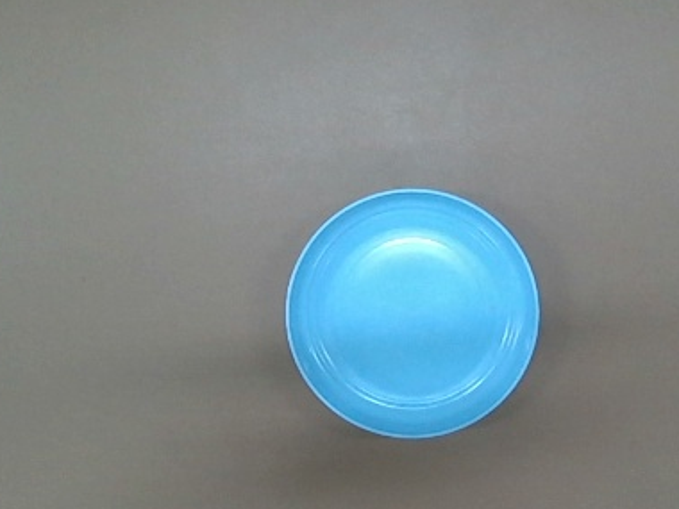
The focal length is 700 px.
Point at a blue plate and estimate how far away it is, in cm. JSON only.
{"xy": [413, 313], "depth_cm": 56.2}
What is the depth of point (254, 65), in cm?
53.9
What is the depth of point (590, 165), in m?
0.553
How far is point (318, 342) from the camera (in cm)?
55.9
